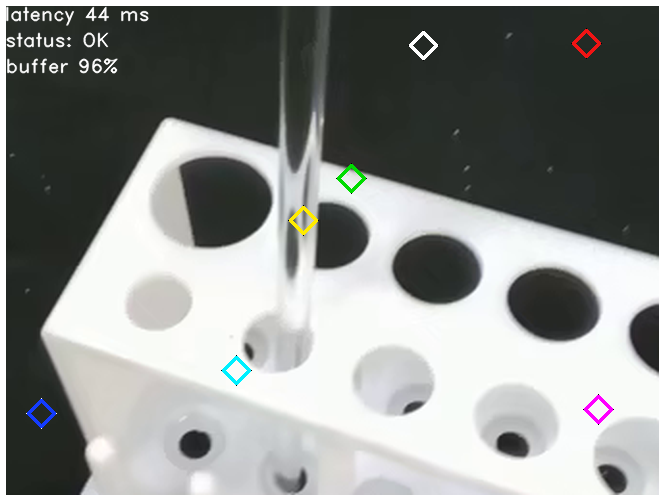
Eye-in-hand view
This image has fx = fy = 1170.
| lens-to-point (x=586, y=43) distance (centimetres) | 43.8 |
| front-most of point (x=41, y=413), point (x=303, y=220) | point (x=303, y=220) |
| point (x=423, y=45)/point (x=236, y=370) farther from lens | point (x=423, y=45) |
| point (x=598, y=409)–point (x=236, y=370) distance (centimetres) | 8.0 |
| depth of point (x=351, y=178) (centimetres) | 29.7 |
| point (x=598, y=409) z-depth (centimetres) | 26.1 |
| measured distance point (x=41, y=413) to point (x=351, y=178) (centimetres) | 13.0 |
